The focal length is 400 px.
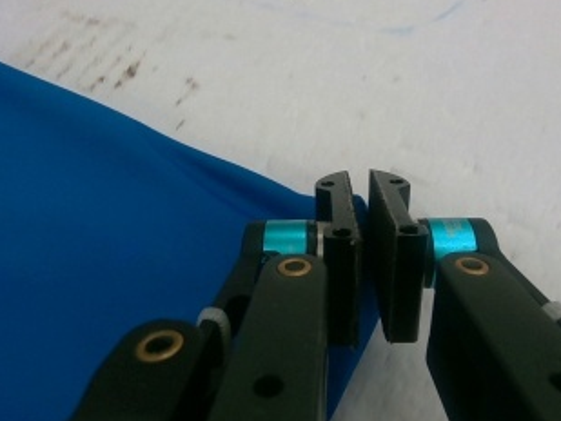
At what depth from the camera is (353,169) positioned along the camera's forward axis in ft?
0.434

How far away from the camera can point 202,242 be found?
117mm

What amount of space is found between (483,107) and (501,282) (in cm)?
9.3

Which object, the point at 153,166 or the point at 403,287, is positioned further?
the point at 153,166

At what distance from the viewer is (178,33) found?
0.617ft

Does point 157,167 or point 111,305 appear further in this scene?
point 157,167

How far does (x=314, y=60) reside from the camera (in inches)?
6.37

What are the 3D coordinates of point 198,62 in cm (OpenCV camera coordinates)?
(-3.5, -6.4, 17.4)

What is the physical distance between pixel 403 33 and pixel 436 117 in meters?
0.047

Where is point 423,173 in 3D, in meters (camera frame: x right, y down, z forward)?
(0.047, -0.012, 0.126)

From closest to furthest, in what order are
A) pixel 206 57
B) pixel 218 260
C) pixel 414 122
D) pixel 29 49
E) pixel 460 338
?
pixel 460 338 < pixel 218 260 < pixel 414 122 < pixel 206 57 < pixel 29 49

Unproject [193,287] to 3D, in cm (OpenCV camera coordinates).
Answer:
(-2.3, 2.1, 10.9)

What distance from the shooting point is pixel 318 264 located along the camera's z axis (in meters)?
0.072

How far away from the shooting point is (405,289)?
0.080 metres

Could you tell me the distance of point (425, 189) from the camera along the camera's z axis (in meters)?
0.123

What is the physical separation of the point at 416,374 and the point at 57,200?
128mm

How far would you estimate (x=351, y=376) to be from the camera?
3.87 inches

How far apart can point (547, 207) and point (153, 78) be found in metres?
0.159

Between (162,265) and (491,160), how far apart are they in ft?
0.353

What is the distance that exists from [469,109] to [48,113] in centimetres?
16.7

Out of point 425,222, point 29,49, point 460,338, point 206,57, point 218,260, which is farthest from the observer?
point 29,49

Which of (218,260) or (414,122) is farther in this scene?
(414,122)

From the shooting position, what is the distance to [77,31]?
0.203 metres
